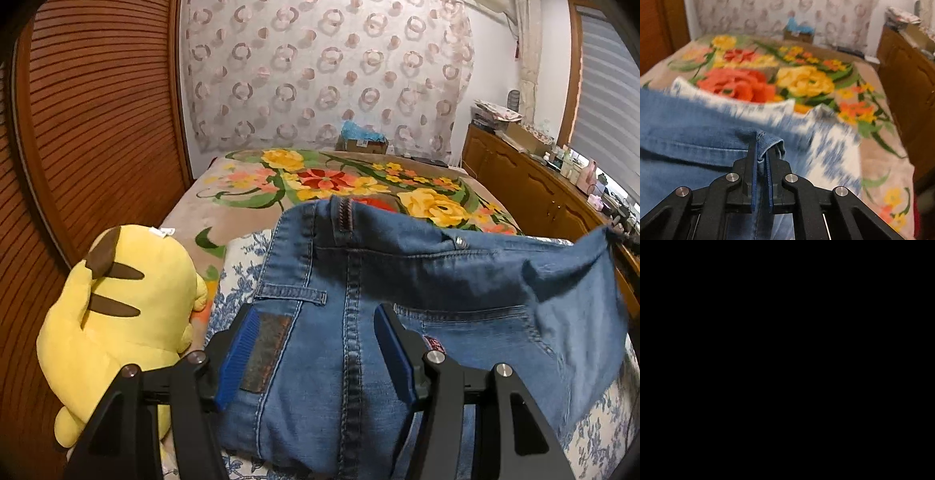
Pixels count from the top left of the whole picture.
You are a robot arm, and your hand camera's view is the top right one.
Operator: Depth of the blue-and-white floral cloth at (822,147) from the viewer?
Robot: It's about 24.1 centimeters away.
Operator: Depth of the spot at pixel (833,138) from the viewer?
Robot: It's about 25.4 centimeters away.
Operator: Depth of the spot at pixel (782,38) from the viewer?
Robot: It's about 175.8 centimeters away.
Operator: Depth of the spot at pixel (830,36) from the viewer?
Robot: It's about 164.0 centimeters away.
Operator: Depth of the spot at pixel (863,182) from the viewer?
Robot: It's about 47.7 centimeters away.
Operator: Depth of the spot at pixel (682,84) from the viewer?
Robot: It's about 57.2 centimeters away.
